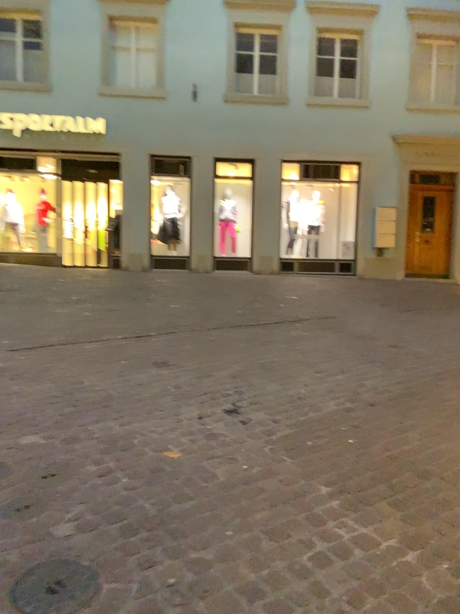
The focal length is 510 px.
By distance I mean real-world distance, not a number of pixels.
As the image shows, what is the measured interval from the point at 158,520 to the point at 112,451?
0.68 m

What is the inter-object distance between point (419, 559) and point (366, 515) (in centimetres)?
31

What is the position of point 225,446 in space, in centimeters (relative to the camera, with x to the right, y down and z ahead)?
(-2, 82, 284)

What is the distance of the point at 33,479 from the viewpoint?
2365 mm

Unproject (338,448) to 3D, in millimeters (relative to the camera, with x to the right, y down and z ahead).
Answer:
(615, 837, 2871)

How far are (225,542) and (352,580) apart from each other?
49 cm

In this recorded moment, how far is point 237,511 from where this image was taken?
2.21m

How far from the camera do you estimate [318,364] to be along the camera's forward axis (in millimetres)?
4578

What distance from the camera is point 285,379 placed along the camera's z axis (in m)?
4.13

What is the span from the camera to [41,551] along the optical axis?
6.12 ft

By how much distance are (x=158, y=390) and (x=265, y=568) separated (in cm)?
199

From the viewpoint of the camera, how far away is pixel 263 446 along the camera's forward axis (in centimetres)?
287

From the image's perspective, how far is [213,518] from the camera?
2145 mm

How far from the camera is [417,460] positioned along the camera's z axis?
274 centimetres

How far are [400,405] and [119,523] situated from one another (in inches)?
87.3

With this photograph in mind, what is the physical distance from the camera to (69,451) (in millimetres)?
2664

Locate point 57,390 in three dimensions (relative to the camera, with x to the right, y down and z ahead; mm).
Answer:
(-1193, 630, 3529)
